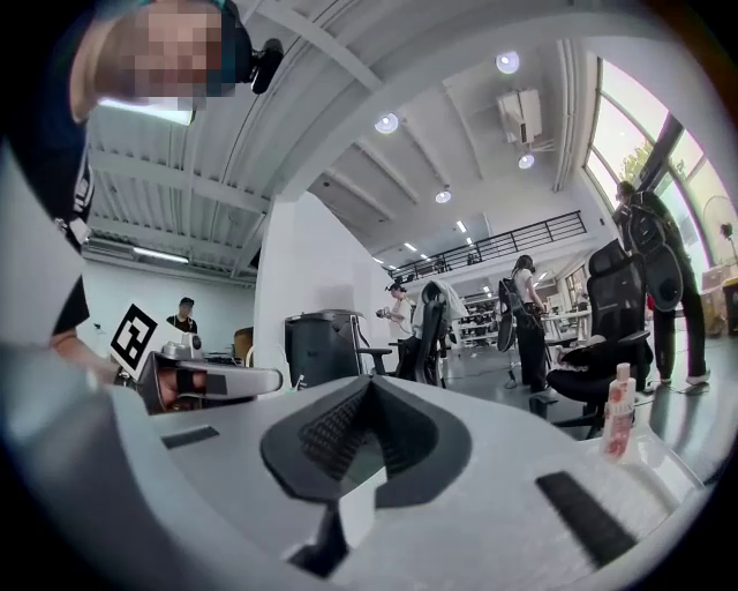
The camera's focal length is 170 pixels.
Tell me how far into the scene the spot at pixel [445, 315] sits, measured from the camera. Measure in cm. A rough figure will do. 115
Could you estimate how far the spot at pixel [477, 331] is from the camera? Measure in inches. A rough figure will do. 200
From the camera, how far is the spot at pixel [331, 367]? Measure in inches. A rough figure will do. 50
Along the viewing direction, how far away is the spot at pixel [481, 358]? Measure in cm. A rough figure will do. 336
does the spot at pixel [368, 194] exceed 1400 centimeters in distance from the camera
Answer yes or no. no
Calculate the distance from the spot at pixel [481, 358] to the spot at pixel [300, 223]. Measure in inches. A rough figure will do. 180
